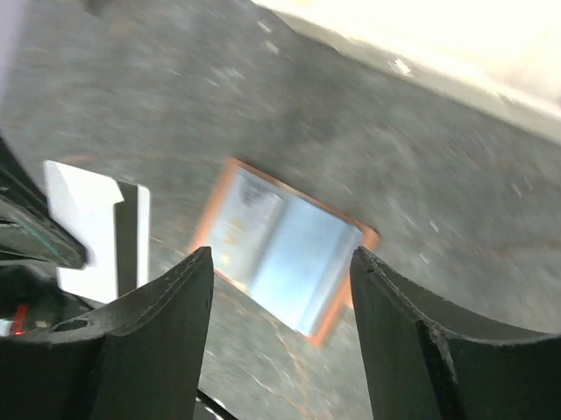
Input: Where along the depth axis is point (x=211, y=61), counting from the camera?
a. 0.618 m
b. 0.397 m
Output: b
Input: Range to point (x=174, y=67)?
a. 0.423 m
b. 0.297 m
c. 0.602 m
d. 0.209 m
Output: a
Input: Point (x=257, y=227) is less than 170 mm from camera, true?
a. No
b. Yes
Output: a
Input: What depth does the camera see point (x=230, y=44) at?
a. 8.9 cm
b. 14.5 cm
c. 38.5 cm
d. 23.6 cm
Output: c
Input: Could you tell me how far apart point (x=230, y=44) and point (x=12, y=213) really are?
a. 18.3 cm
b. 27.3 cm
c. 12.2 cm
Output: b
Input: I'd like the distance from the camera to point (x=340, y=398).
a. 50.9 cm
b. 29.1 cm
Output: b
